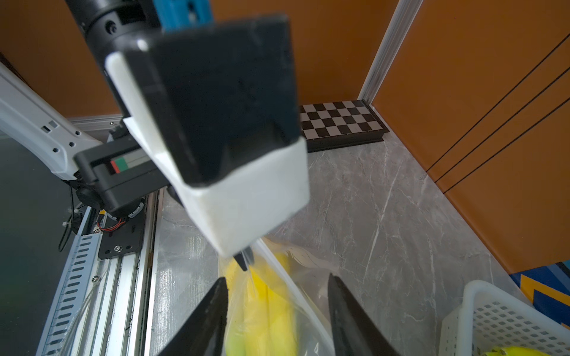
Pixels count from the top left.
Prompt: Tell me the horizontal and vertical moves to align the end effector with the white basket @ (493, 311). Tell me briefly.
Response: Move 33.7 cm to the right and 23.4 cm down.

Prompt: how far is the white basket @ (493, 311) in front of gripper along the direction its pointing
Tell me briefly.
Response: Looks like 13.2 cm.

